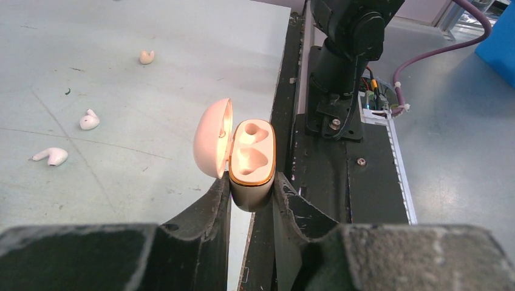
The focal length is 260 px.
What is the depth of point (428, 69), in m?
0.448
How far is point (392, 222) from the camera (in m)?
0.250
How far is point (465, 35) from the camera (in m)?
0.552
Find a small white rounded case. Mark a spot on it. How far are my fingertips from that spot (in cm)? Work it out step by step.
Where the fingertips would meet: pixel (255, 177), depth ≈ 14.9 cm
Small white rounded case: pixel (245, 148), depth ≈ 12.9 cm
Ahead = object depth - fingertip depth = 12.9 - 14.9 = -2.0 cm
Right of the fingertips ≈ -0.4 cm
Down from the fingertips ≈ -1.6 cm
Straight-line distance = sqrt(ahead^2 + right^2 + down^2) = sqrt((-2.0)^2 + (-0.4)^2 + (-1.6)^2) = 2.6 cm
